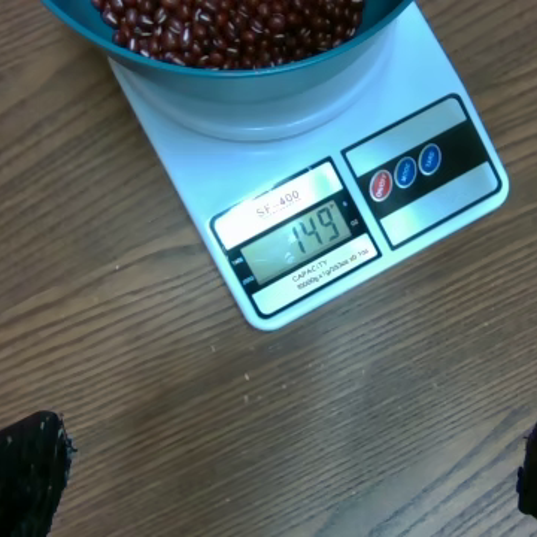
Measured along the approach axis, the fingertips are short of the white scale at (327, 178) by 16 centimeters.
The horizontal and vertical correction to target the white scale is 1 centimeter right and 1 centimeter up.
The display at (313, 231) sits 15 centimeters from the gripper's fingertips.
